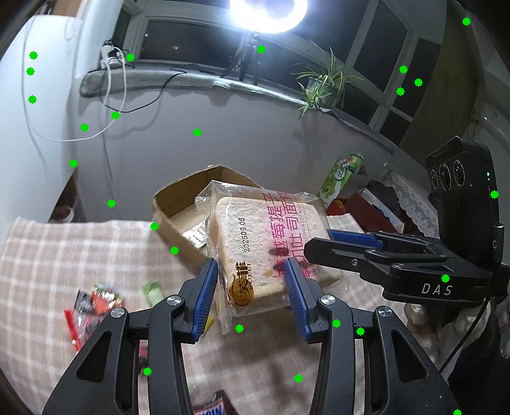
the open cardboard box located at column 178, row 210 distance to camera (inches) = 12.4
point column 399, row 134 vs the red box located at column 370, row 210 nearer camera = red box located at column 370, row 210
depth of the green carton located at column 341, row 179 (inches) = 33.5
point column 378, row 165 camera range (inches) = 39.3
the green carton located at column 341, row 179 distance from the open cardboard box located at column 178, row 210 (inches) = 30.8
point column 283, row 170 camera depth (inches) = 31.8
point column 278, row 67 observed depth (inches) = 44.1
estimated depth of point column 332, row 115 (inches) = 26.8
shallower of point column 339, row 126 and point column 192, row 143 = point column 192, row 143
